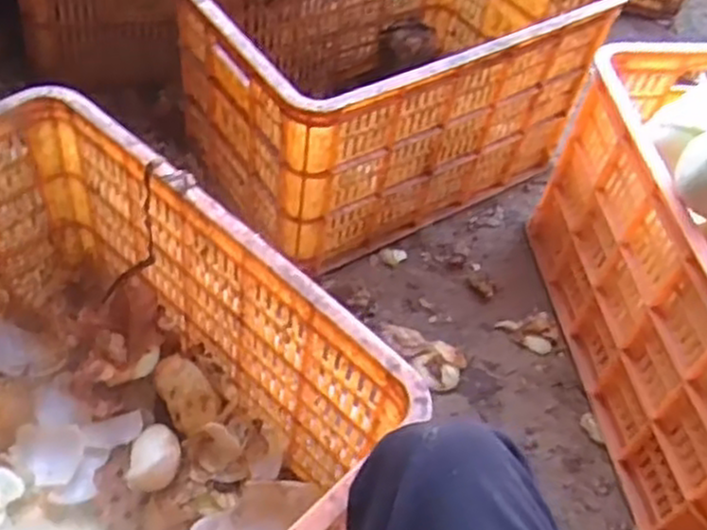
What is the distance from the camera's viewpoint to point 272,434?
80.5cm

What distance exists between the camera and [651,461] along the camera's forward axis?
0.833 meters

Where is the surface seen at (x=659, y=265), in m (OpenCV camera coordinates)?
(0.310, 0.000, 0.792)

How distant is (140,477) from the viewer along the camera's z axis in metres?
0.767

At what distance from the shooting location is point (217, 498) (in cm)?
78.2

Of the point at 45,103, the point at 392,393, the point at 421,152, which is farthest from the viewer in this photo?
the point at 421,152

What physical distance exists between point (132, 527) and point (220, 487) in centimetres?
9.7

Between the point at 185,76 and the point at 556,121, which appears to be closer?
the point at 185,76

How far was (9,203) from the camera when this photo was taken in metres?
0.793

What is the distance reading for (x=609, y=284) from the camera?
885mm

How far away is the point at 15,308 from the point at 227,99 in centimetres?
36.2

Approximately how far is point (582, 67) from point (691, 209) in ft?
1.226

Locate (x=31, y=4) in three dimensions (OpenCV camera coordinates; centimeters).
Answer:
(-46.6, -37.8, 104.9)

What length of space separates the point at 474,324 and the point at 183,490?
1.393 feet

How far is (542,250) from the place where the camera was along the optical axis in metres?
1.066

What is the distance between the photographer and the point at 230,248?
66.8 centimetres

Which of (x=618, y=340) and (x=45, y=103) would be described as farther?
(x=618, y=340)

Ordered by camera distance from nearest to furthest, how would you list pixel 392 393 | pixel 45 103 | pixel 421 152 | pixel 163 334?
1. pixel 392 393
2. pixel 45 103
3. pixel 163 334
4. pixel 421 152

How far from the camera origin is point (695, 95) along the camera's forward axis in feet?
3.260

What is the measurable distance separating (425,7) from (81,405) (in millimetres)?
850

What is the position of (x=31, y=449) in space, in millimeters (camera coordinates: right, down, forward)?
(-341, 195, 783)

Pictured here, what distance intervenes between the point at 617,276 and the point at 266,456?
437 millimetres

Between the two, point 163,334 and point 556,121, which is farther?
point 556,121
